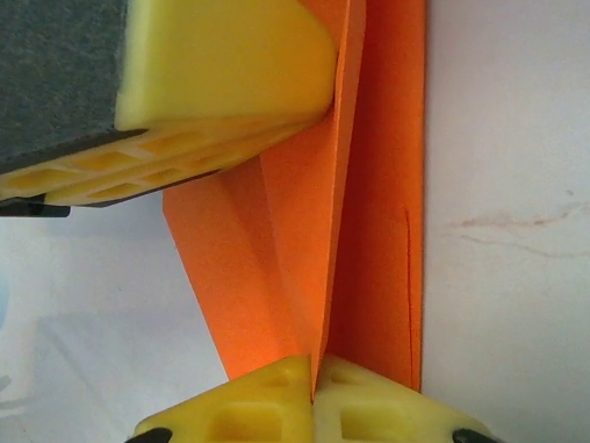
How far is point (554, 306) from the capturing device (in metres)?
0.067

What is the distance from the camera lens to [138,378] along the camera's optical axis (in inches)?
6.48

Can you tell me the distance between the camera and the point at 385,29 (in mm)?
87

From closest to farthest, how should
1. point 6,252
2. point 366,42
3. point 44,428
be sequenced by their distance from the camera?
point 366,42 → point 44,428 → point 6,252

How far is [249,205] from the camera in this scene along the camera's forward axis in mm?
117

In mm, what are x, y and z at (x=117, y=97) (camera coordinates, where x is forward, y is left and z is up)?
(60, 23, 16)

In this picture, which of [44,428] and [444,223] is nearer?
[444,223]

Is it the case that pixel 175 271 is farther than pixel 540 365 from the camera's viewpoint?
Yes

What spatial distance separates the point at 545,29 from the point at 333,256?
0.052 m

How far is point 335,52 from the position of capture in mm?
85

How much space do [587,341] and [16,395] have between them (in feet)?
1.034

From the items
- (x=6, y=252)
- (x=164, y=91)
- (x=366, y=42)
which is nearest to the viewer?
(x=164, y=91)

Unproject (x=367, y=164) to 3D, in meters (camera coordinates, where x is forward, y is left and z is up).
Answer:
(0.090, -0.014, 0.011)

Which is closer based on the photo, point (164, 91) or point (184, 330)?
point (164, 91)

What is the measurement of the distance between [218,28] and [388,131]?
0.037m

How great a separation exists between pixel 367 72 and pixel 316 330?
0.054m

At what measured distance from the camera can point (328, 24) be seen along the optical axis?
0.313ft

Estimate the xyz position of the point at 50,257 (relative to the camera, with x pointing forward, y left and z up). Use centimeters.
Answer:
(24.3, 12.9, -1.9)

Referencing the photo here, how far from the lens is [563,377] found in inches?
2.60

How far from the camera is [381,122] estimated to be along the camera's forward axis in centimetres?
8.8

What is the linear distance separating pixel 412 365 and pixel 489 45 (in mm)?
58

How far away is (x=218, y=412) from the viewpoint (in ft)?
0.233

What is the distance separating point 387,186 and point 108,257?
13.9cm
